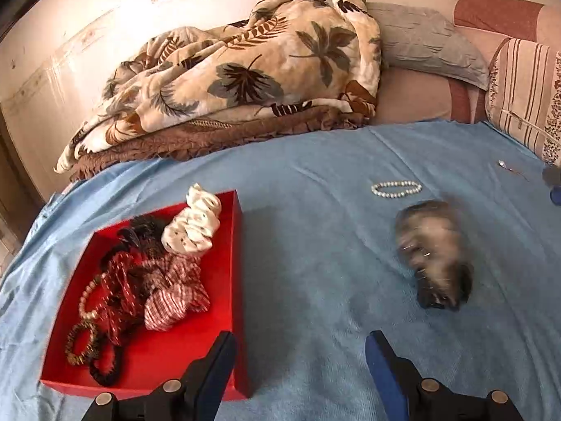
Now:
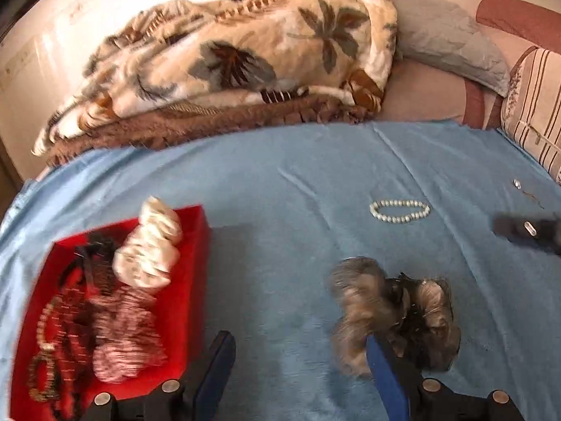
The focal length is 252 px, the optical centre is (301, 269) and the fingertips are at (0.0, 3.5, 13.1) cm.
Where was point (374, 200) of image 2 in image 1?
[374, 183]
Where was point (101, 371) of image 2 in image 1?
[150, 317]
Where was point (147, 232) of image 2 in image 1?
[194, 207]
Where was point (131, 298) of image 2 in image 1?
[180, 258]
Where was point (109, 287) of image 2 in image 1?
[156, 256]
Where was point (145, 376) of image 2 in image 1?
[192, 319]
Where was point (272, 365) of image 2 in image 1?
[300, 299]
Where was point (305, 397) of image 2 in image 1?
[331, 320]
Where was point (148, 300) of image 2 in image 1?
[195, 258]
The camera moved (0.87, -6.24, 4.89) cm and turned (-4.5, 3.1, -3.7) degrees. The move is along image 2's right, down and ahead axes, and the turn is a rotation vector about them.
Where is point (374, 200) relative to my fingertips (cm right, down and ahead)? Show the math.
In image 1: (374, 183)
Lens distortion: too large to triangulate
Estimated depth ≈ 28.3 cm
Right of the camera ≈ 8.7 cm
Down from the camera ≈ -8.2 cm
Offset = (right, down, depth) - fingertips = (8.7, -8.2, 28.3) - (0.0, 3.5, 13.1) = (8.7, -11.7, 15.2) cm
Between the fingers? no
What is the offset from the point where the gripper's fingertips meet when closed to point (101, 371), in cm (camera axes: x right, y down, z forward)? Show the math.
In image 1: (150, 317)
Lens distortion: too large to triangulate
Estimated depth ≈ 13.8 cm
Right of the camera ≈ -15.6 cm
Down from the camera ≈ 7.9 cm
Offset = (right, down, depth) - fingertips = (-15.6, 7.9, 13.8) - (0.0, 3.5, 13.1) = (-15.6, 4.4, 0.7) cm
Between the fingers? no
